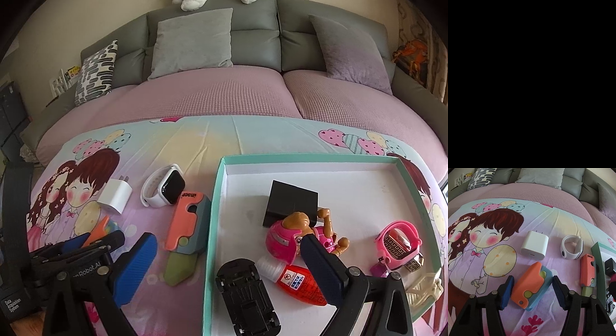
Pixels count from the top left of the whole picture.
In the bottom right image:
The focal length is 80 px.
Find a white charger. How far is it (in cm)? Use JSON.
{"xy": [534, 247], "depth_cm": 12.8}
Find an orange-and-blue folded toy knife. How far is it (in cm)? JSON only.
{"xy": [531, 286], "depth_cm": 10.1}
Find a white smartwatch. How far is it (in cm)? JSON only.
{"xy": [571, 248], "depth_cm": 16.7}
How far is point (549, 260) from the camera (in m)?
0.147
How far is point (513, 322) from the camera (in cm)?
8.9
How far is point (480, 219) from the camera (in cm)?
17.2
